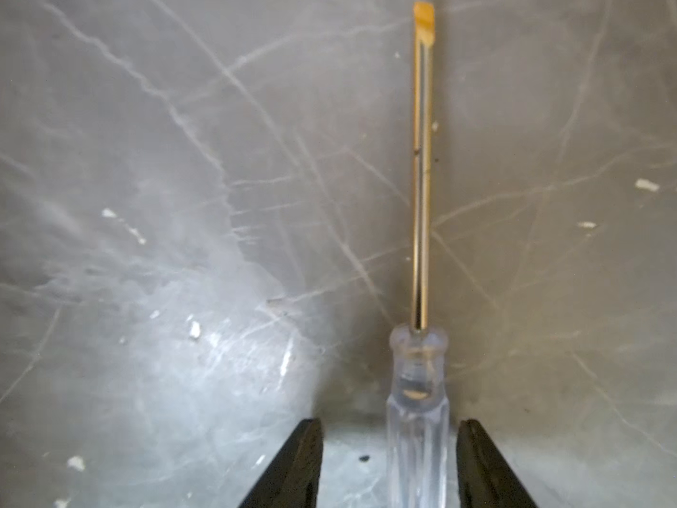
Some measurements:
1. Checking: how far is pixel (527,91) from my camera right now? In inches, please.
2.9 inches
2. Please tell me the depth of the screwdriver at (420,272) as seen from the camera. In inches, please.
3.4 inches
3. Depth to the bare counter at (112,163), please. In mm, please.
88 millimetres
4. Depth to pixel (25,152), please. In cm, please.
8.9 centimetres
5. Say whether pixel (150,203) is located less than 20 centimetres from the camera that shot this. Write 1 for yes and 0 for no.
1
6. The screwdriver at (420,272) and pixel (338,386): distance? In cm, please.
4.1 centimetres
